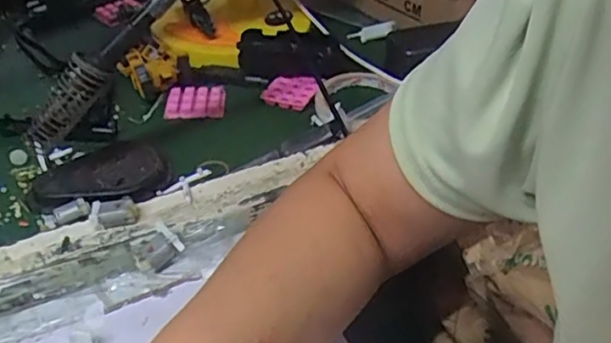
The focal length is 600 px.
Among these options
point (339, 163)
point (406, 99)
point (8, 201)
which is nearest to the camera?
point (406, 99)

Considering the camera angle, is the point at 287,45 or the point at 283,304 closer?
the point at 283,304

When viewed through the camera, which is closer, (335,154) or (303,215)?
(303,215)

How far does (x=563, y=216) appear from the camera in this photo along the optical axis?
254mm

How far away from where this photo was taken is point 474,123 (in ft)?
0.931

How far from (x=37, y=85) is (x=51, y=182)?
21.4cm

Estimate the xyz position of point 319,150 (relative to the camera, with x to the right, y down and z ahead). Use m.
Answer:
(0.013, -0.019, 0.546)

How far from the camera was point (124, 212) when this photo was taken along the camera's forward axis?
0.465 m

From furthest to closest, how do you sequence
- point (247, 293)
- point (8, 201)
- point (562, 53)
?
1. point (8, 201)
2. point (247, 293)
3. point (562, 53)

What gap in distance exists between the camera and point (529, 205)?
1.018ft

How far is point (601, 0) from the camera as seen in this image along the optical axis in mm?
232

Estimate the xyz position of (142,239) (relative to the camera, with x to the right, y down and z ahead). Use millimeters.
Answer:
(-125, 52, 458)

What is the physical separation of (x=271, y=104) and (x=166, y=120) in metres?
0.107

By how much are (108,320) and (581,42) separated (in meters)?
0.344

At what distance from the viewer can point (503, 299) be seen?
830 mm

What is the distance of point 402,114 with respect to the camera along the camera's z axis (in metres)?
0.329

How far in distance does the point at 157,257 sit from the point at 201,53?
28.8cm

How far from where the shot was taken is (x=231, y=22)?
0.712 m

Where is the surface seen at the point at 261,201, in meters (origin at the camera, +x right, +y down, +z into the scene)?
(-0.036, 0.025, 0.494)

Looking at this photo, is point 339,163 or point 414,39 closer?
point 339,163

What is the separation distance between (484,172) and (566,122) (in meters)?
0.049

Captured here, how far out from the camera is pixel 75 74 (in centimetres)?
45.5

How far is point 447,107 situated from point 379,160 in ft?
0.218
